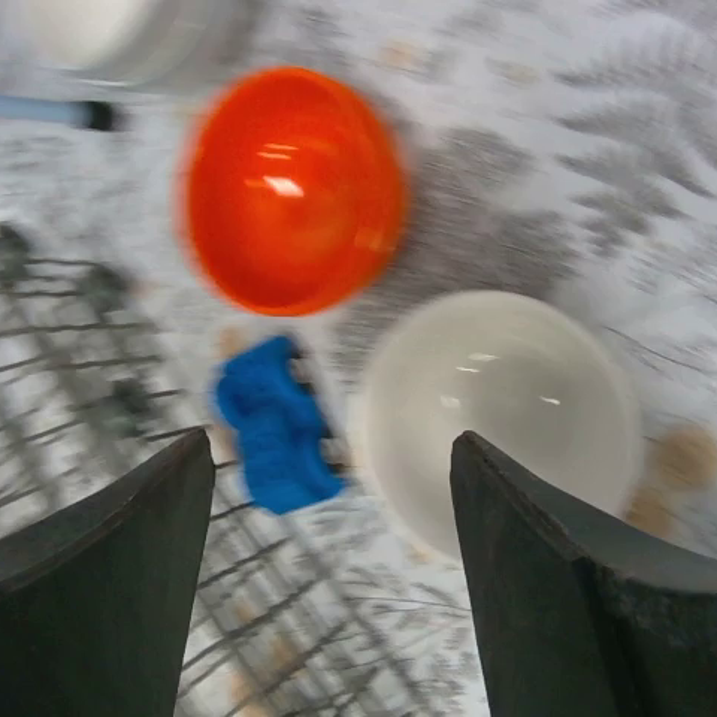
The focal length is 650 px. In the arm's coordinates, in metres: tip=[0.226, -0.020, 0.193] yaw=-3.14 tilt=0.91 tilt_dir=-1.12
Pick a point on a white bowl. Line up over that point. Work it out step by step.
White bowl: pixel (487, 366)
Where the gripper would land: (523, 374)
Offset right in the image ≈ -0.018 m
Offset up in the image ≈ 0.003 m
Image right, in the arm's axes = (cos(yaw), sin(yaw)) = (cos(-3.14), sin(-3.14)) = (-1.000, -0.002)
Image up, in the arm's axes = (-sin(yaw), cos(yaw)) = (0.002, -1.000)
Move = offset right · image right + offset up · image up = -0.018 · (-1.000, -0.002) + 0.003 · (0.002, -1.000) = (0.018, -0.003) m
New position = tip + move = (0.226, -0.020) + (0.018, -0.003) = (0.244, -0.023) m
Length of the move = √(0.018² + (-0.003)²) = 0.018 m
Lined up before the move (within 0.02 m)? 0.018 < 0.02, so yes
